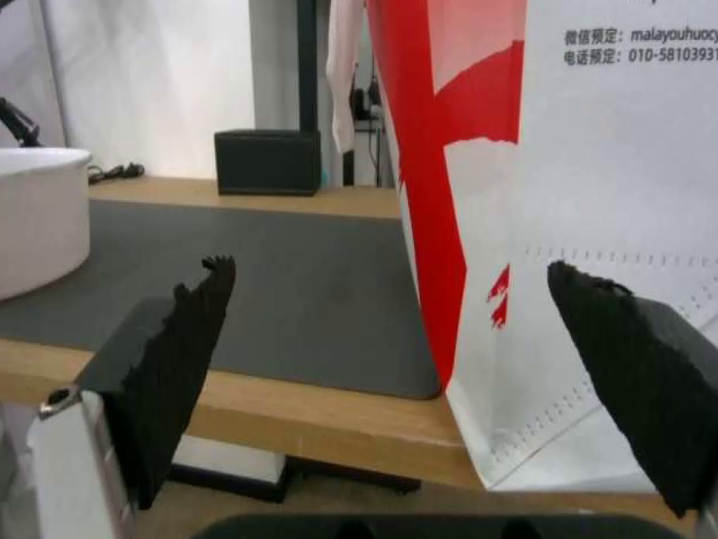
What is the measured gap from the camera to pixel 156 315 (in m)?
0.09

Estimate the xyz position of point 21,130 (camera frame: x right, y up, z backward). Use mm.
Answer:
(-736, 227, -806)

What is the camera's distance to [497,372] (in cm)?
17.9

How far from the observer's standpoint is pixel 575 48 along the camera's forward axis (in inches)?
5.79

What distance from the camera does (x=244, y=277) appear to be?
40.9cm

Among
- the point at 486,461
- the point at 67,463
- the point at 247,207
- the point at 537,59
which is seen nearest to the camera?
the point at 67,463

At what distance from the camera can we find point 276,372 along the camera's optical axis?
264mm

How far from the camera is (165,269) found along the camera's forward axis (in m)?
0.43

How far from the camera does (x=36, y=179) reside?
1.146 ft

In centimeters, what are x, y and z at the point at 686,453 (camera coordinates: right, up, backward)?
(6.6, -2.8, -7.5)

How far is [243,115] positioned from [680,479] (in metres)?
0.94

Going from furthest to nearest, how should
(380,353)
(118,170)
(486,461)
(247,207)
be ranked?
(118,170)
(247,207)
(380,353)
(486,461)

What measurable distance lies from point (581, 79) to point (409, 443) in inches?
6.28

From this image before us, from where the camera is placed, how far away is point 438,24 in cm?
16.7

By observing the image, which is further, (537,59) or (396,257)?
(396,257)

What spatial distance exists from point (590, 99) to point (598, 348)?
0.09 meters

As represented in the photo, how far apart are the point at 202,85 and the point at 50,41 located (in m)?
0.41

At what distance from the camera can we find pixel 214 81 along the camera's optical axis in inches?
34.95

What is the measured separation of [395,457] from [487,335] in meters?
0.08

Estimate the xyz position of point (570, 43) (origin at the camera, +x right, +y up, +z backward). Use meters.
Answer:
(0.084, 0.067, -0.147)

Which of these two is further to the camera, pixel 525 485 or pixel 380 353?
pixel 380 353

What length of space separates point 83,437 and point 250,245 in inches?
17.55
